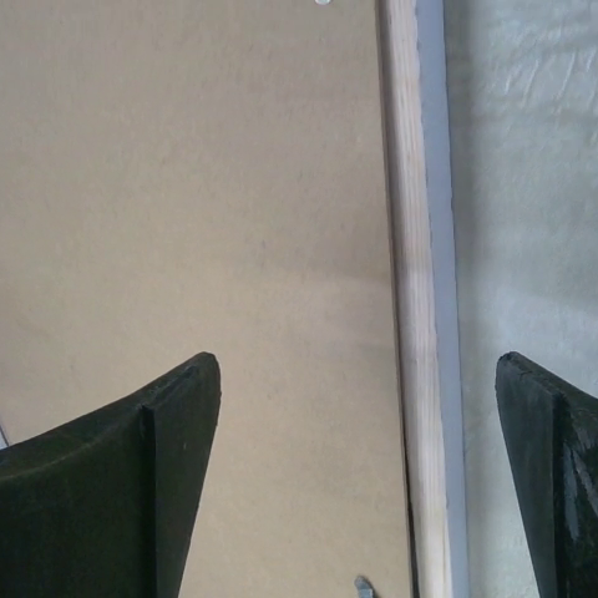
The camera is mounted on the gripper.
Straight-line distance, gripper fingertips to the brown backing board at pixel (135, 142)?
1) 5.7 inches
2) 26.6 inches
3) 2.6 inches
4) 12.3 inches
1) 5.7 inches
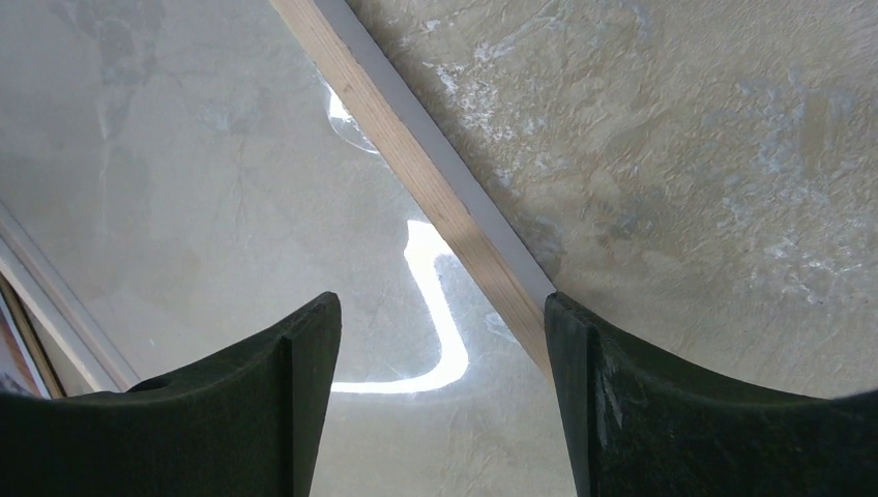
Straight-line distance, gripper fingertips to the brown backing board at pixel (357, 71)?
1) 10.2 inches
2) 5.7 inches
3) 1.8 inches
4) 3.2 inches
4) 3.2 inches
